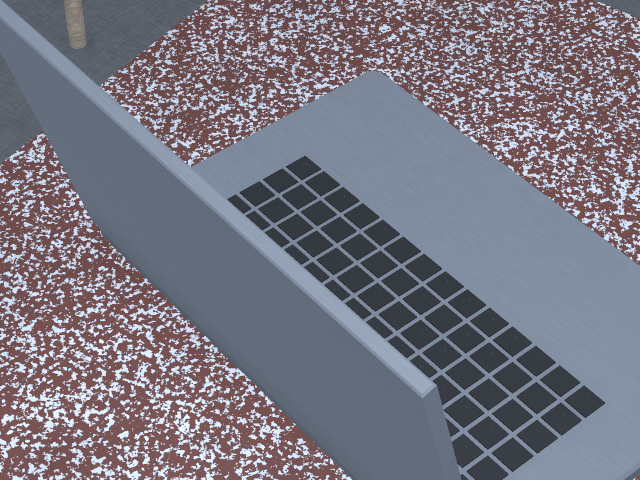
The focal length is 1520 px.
sensor-to-laptop at (x=392, y=253) distance	36.6 inches
camera range to pixel (x=121, y=453)	33.0 inches
the laptop at (x=392, y=253) / pixel (x=173, y=264) distance	6.3 inches
camera-to-pixel (x=450, y=9) distance	44.1 inches
